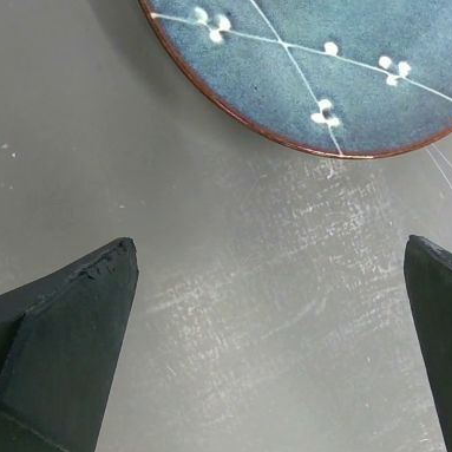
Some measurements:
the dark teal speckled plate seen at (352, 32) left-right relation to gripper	Right.
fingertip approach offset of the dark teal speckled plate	13 centimeters.
